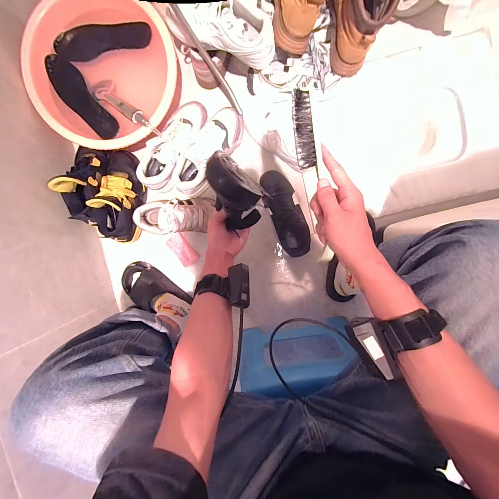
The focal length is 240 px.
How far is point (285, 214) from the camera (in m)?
0.676
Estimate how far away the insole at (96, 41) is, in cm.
62.6
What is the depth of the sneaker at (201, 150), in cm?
67.2
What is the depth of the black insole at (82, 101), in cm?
64.1
